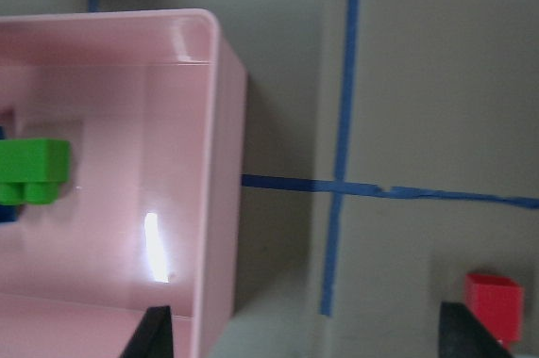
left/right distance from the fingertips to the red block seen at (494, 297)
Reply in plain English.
With respect to the gripper tips, the lateral displacement of the red block seen at (494, 297) is 148 mm right.
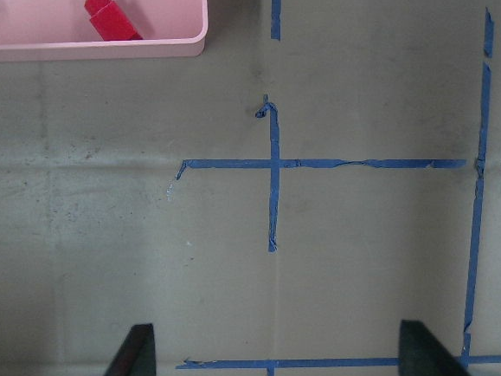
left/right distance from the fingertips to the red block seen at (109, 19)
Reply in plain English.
With respect to the gripper tips, the lateral displacement of the red block seen at (109, 19) is 146 mm left.
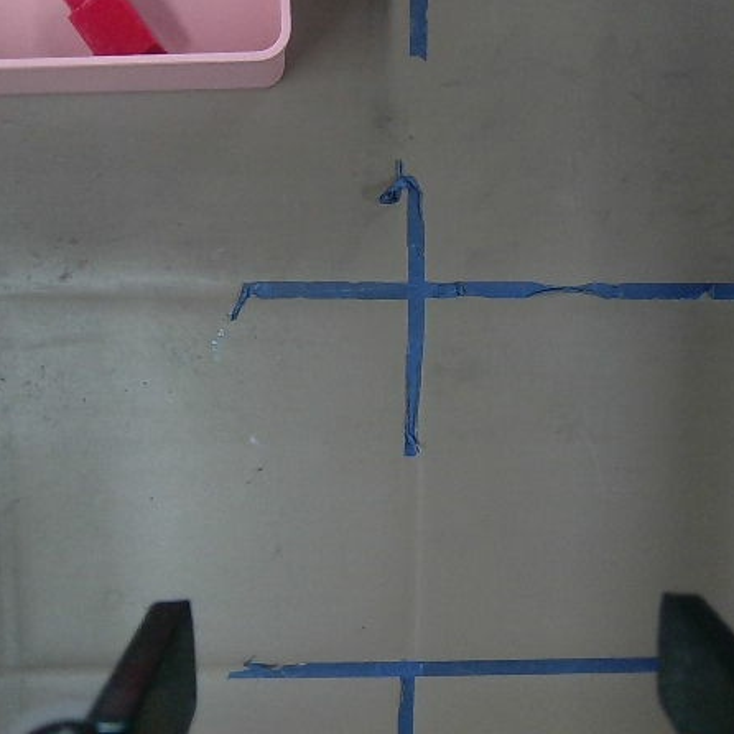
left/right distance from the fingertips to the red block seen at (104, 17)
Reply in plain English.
With respect to the gripper tips, the lateral displacement of the red block seen at (104, 17) is 150 mm left.
